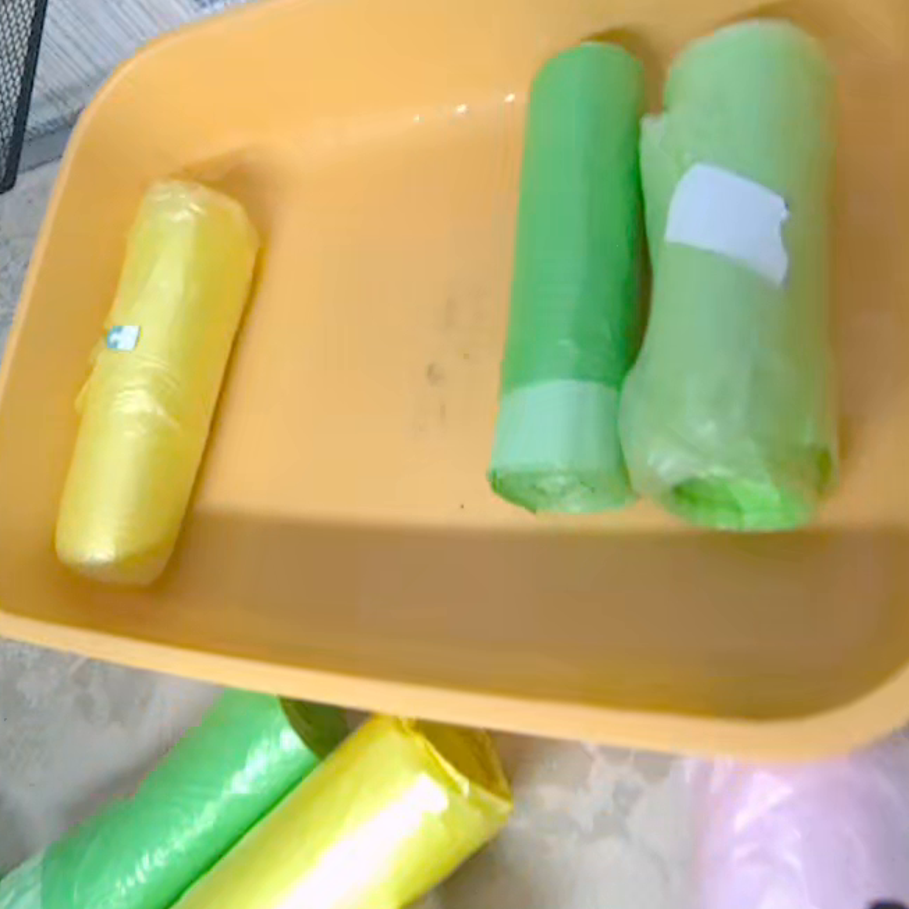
Prompt: Looking at the light green roll located at <727, 279>, how wide is it? [cm] Roughly is fine.
Response: Around 5 cm across.

Prompt: How long is the light green roll located at <727, 279> from one end to the other? [cm] Roughly is fine.
Response: My estimate is 14 cm.

